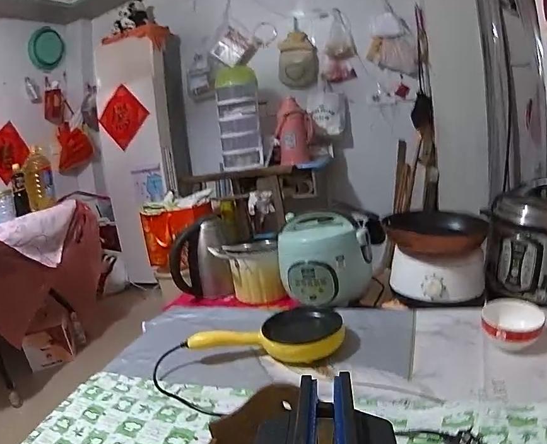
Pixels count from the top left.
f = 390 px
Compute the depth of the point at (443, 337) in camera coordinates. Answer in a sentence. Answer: The point at (443, 337) sits about 64 cm away.
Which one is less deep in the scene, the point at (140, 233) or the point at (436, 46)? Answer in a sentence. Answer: The point at (436, 46) sits closer.
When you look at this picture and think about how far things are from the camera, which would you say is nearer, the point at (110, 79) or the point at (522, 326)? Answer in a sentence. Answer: The point at (522, 326) is closer.
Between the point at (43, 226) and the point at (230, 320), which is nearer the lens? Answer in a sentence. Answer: The point at (230, 320) is nearer the lens.
